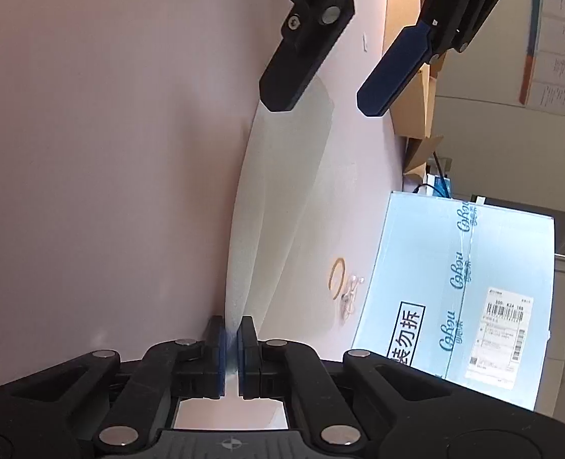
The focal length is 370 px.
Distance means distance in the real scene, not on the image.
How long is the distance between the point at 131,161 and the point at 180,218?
33 millimetres

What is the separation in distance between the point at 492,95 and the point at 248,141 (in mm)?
2282

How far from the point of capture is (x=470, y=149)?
8.037ft

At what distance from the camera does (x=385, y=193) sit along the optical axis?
532 mm

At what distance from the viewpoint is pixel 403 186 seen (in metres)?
0.72

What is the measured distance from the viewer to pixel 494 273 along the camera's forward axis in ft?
1.55

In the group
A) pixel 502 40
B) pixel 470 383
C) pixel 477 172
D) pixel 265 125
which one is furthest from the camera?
pixel 477 172

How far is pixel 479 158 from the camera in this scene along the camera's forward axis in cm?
249.8

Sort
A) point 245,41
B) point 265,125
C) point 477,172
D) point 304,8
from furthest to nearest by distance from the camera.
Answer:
point 477,172, point 265,125, point 245,41, point 304,8

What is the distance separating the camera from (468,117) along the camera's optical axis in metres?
2.16

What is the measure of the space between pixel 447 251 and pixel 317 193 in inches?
13.03

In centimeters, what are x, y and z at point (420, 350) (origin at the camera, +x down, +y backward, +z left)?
(15.7, -46.2, -18.7)

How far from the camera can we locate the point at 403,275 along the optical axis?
1.693ft

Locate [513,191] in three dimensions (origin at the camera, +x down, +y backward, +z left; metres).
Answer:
(-0.309, -2.672, -1.910)

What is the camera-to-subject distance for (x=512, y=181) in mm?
2564

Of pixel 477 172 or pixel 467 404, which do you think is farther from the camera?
pixel 477 172

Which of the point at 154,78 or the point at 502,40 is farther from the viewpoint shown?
the point at 502,40

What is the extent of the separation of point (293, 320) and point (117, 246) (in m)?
0.17

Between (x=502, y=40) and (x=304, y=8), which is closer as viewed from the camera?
(x=304, y=8)

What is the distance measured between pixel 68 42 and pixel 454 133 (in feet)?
8.78

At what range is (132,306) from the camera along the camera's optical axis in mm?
119

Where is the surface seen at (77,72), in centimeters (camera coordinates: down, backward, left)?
(-4.4, -8.6, 5.5)

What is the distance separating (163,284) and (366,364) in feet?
0.26
